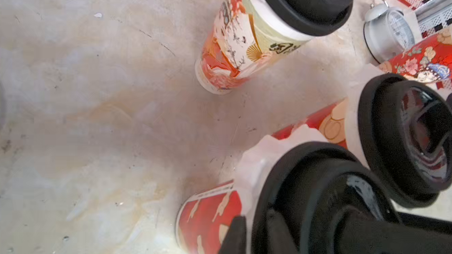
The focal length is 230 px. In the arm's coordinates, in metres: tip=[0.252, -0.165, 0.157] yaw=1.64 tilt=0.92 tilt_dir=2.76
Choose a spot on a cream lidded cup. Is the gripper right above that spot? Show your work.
Cream lidded cup: at (235, 37)
Going straight down, the gripper lands at: (255, 225)
Offset right in the image ~ 0.014 m (measured in the arm's xy plane; from this camera angle, the point appears left of the landing spot)
Offset up in the image ~ 0.118 m
Image right, in the arm's axes = (cos(yaw), sin(yaw)) = (cos(1.64), sin(1.64)) = (-0.069, 0.998)
Image up, in the arm's axes = (-sin(yaw), cos(yaw)) = (-0.998, -0.069)
Move = offset right * image right + offset up * image up = 0.014 * (-0.069, 0.998) + 0.118 * (-0.998, -0.069) = (-0.119, 0.006) m
Goal = tip + move = (0.252, -0.165) + (-0.119, 0.006) = (0.133, -0.159) m
Length of the move = sqrt((-0.119)**2 + 0.006**2) = 0.119 m
Lined up (within 0.02 m)? 0.119 >= 0.02, so no
